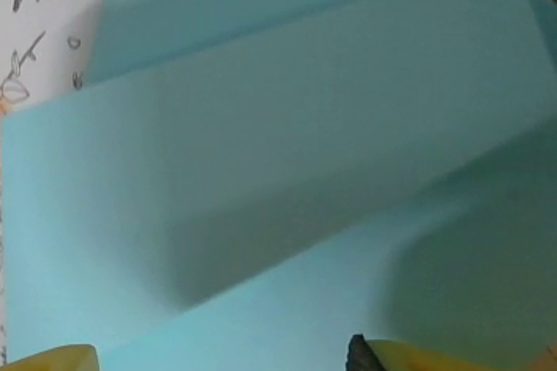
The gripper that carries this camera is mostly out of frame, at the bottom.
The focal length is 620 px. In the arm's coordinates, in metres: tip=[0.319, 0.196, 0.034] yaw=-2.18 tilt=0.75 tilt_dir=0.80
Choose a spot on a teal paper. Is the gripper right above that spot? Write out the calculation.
Teal paper: pixel (485, 267)
Where the gripper would land: (304, 310)
Gap right in the picture ~ 0.028 m
Gap up in the picture ~ 0.019 m
Picture right, in the arm's axes = (cos(yaw), sin(yaw)) = (cos(-2.18), sin(-2.18)) = (-0.572, -0.820)
Picture up, in the arm's axes = (-sin(yaw), cos(yaw)) = (0.820, -0.572)
Move = gap right * picture right + gap up * picture up = 0.028 * (-0.572, -0.820) + 0.019 * (0.820, -0.572) = (0.000, -0.034) m
Goal = tip + move = (0.319, 0.196) + (0.000, -0.034) = (0.319, 0.162) m
Length of the move = sqrt(0.000**2 + (-0.034)**2) = 0.034 m
Lined up (within 0.02 m)? 0.034 >= 0.02, so no
